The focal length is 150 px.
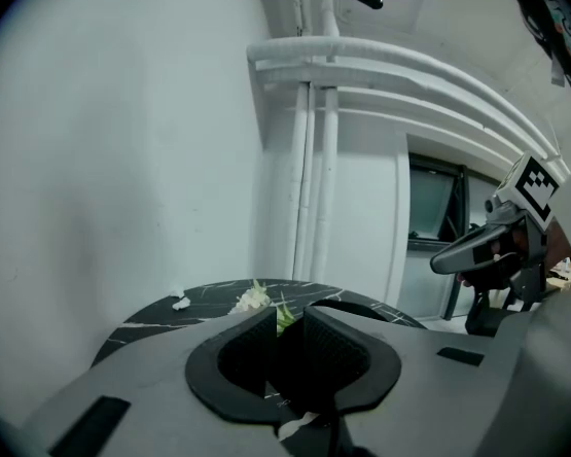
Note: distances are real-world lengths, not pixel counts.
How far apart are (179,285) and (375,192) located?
1232mm

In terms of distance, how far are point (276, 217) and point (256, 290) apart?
78.7 cm

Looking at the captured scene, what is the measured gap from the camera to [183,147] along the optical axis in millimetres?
437

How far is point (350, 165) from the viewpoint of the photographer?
1.03 m

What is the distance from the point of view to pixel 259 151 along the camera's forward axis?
107.0 cm

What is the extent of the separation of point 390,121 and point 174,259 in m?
1.64

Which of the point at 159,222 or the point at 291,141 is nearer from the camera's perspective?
the point at 159,222

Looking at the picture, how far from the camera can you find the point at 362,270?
3.344 ft

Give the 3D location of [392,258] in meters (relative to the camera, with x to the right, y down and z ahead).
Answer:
(0.783, 0.220, 0.993)

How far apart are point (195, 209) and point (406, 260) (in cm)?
166.5

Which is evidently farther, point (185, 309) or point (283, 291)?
point (283, 291)

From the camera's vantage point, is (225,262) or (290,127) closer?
(225,262)

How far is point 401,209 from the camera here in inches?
38.42

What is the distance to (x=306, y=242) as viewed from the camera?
906 mm

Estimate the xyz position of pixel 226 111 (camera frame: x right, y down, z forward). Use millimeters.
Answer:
(-283, -564, 628)

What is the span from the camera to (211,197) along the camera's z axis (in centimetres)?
62.2

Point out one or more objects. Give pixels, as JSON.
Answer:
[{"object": "bag", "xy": [355, 306]}]

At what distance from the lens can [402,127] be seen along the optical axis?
959 mm
